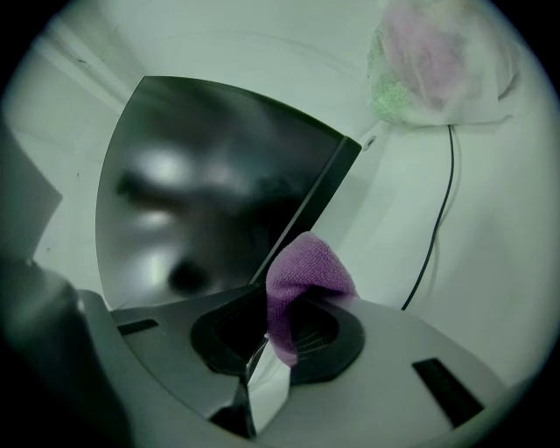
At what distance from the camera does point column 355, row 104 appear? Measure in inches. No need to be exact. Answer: approximately 16 inches
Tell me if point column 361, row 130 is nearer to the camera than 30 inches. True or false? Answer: true
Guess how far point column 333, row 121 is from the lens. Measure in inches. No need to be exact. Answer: approximately 21 inches
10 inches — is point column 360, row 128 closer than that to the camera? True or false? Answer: false
